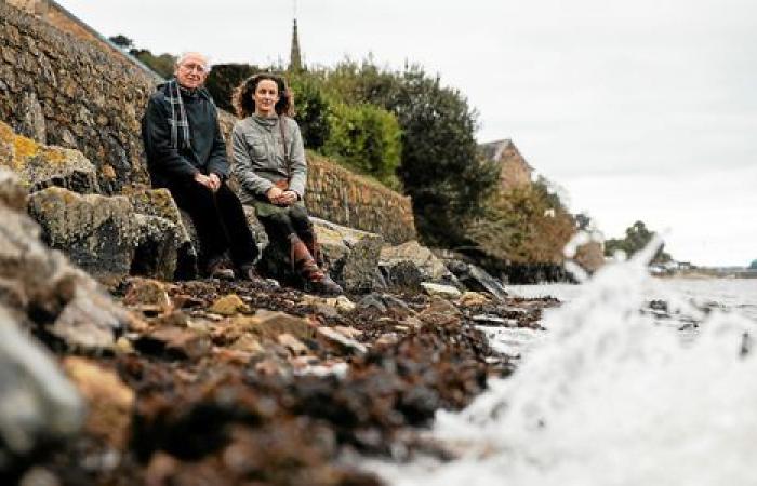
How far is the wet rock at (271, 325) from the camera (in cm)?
366.6
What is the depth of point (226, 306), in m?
4.531
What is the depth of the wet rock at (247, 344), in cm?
325.8
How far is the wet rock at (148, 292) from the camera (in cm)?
425.4
